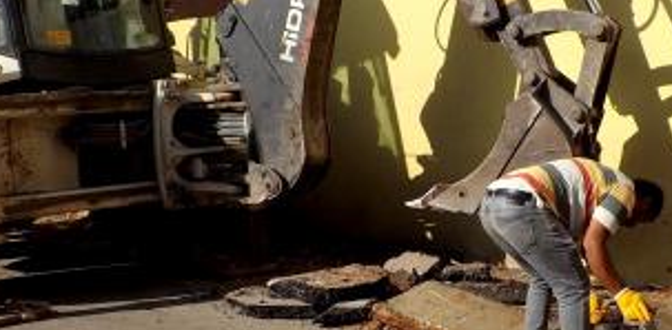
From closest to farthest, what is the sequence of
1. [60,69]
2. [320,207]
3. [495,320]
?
1. [495,320]
2. [60,69]
3. [320,207]

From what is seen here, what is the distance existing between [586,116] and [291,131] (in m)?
2.06

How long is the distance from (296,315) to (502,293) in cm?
117

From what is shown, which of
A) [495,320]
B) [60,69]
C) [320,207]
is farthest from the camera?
[320,207]

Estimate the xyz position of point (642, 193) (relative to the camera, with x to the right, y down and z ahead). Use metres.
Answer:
(1.39, 0.13, 5.91)

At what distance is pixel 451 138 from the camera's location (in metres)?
8.64

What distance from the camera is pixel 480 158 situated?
847 centimetres

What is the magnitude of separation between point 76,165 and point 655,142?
3518mm

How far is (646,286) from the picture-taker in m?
7.38

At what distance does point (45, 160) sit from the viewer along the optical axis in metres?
8.15

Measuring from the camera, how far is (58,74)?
818 centimetres

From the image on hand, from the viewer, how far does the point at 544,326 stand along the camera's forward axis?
235 inches

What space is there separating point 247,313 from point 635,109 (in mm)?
2522

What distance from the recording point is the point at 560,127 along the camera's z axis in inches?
258

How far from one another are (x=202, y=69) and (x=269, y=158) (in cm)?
172

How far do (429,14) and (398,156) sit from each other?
3.37 ft

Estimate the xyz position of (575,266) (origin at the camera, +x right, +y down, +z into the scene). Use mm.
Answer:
(1030, 441, 5618)

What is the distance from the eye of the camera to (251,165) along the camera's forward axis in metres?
8.08

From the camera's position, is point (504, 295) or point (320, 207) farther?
point (320, 207)

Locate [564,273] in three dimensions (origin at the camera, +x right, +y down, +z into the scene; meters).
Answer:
(0.98, 0.47, 5.62)

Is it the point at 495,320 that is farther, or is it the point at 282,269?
the point at 282,269

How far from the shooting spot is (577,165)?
5.86m
